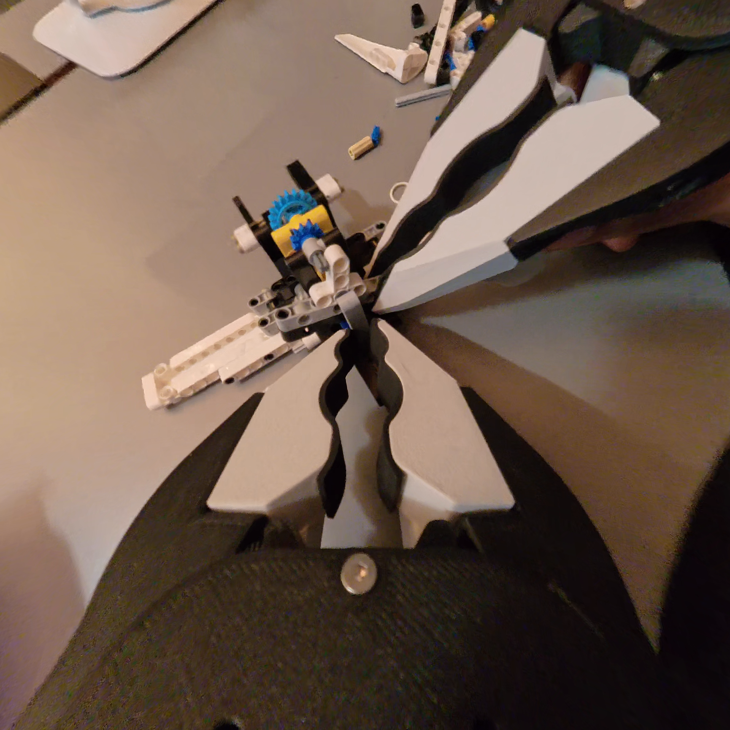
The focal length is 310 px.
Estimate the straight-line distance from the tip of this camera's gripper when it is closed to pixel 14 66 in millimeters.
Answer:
473

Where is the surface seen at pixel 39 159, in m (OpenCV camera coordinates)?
(-0.270, -0.171, 0.254)

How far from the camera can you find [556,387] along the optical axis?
14.9 cm

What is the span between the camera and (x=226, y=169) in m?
0.224

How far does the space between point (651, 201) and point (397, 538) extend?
146 mm

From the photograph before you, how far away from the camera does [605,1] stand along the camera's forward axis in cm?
8.2

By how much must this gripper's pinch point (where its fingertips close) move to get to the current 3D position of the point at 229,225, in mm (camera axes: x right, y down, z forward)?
(-92, -80, 54)

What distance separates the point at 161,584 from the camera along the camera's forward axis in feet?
0.171

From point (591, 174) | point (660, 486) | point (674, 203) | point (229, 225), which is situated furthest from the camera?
point (229, 225)

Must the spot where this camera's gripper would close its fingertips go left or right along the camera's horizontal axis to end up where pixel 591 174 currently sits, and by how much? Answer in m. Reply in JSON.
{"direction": "right", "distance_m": 0.061}

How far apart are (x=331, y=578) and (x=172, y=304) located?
0.198m

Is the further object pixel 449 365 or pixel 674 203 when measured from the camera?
pixel 449 365

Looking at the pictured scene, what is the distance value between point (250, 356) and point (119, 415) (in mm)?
84

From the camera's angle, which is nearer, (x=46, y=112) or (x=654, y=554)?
(x=654, y=554)

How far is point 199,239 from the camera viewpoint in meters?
0.207

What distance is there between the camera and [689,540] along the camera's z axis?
12.2 cm

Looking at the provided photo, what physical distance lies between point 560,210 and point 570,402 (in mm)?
96

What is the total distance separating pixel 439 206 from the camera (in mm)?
121

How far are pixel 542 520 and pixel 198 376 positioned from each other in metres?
0.169

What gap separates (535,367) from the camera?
0.502 ft

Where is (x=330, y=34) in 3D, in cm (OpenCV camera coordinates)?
(-2.9, -27.7, 25.7)

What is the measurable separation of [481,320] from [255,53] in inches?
11.95

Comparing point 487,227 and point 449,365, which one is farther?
point 449,365

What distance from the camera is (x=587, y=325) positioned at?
15.6 cm

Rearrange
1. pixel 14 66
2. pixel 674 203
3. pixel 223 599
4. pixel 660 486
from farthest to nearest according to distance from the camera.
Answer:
pixel 14 66 > pixel 660 486 > pixel 674 203 > pixel 223 599

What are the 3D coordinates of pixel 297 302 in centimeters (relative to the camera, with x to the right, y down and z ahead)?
(-2.9, -2.7, 13.2)

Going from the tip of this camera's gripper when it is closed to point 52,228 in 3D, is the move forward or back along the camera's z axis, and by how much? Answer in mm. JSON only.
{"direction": "forward", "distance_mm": 75}
